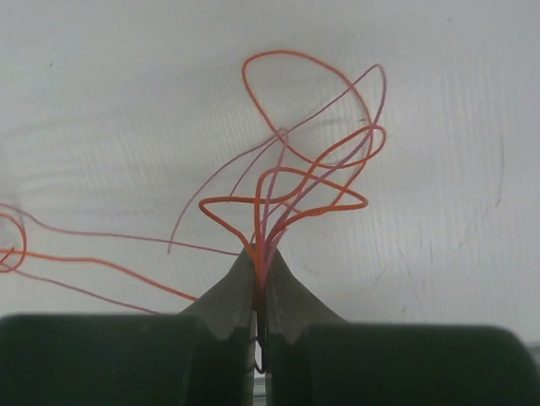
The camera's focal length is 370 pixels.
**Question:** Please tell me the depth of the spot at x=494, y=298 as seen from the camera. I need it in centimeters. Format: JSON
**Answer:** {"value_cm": 26.4}

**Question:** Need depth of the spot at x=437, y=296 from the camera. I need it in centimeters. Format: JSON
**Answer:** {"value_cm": 26.7}

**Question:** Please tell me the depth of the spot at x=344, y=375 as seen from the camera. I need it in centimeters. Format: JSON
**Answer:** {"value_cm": 3.1}

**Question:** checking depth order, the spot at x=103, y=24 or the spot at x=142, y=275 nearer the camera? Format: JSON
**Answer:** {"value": "spot at x=103, y=24"}

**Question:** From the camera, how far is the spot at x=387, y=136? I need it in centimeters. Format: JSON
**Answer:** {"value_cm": 24.5}

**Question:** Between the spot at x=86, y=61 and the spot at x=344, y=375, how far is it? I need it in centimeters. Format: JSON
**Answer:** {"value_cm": 27.7}

